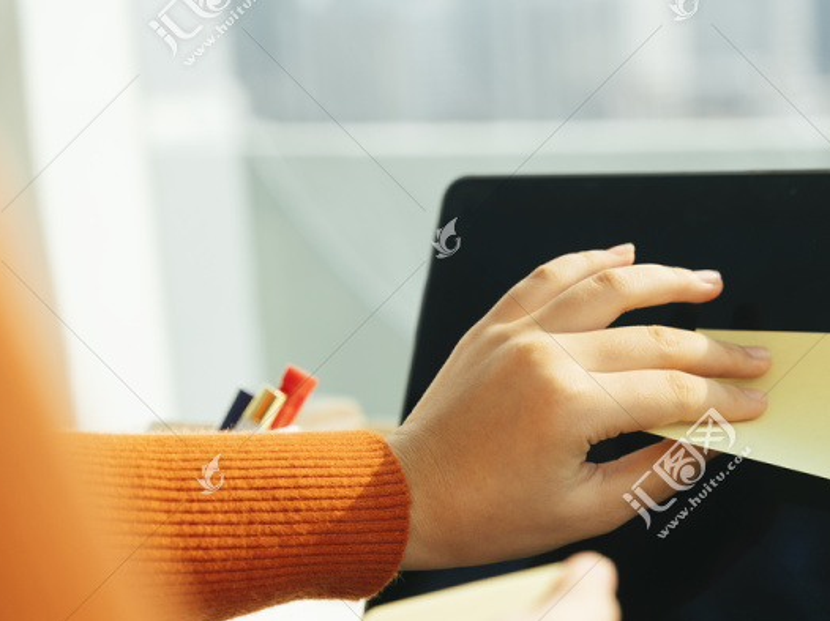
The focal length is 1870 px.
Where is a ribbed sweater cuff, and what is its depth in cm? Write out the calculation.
Location: (246, 516)
Edges: (85, 500), (407, 525)
Span in pixels = √((407 - 85)² + (525 - 500)²) = 323 px
Physical span ≈ 13.3 cm
Distance = focal length × physical span / span in pixels = 1870 × 13.3 / 323 = 77.0 cm
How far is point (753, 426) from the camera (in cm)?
73.5
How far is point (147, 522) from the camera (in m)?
0.75
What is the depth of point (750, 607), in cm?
74.6
